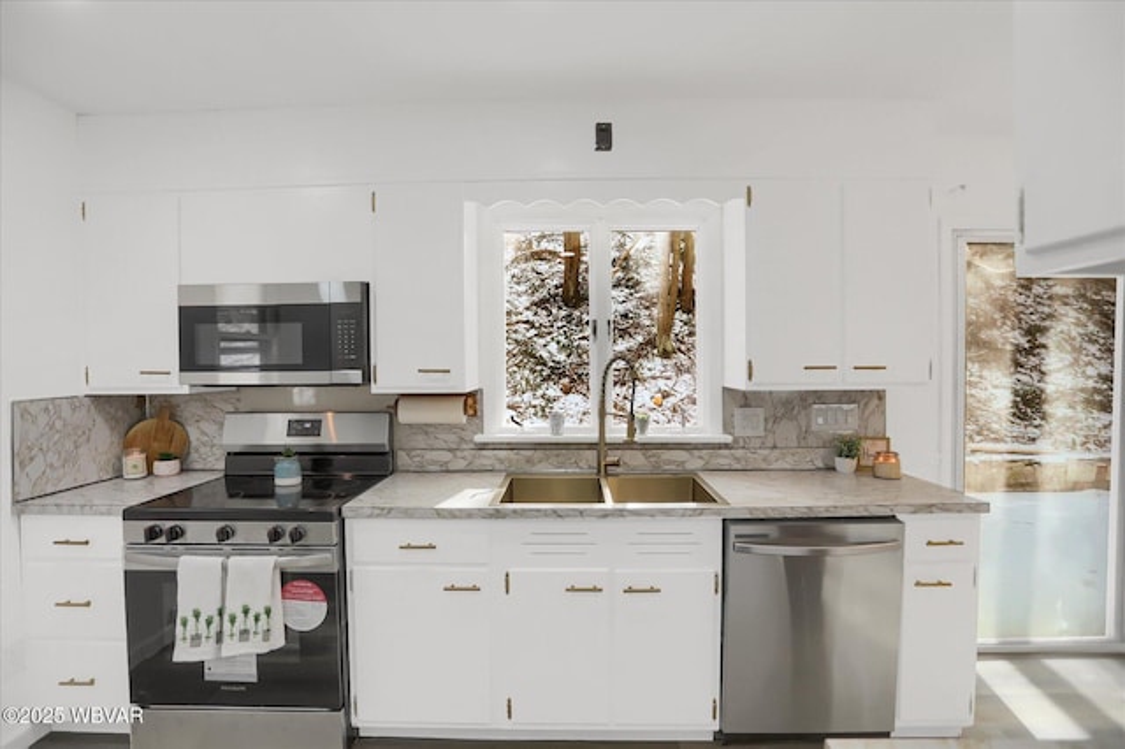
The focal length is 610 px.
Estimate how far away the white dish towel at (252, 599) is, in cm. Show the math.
Endpoints: (253, 555), (252, 654)
Actual span ≈ 35.3 cm
Span in pixels = √((253 - 252)² + (654 - 555)²) = 99 px
Depth = focal length · actual span / span in pixels = 610 · 35.3 / 99 = 217.5 cm
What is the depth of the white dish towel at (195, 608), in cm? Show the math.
Endpoints: (201, 555), (196, 662)
Actual span ≈ 38.2 cm
Span in pixels = √((201 - 196)² + (662 - 555)²) = 107 px
Depth = focal length · actual span / span in pixels = 610 · 38.2 / 107 = 217.8 cm
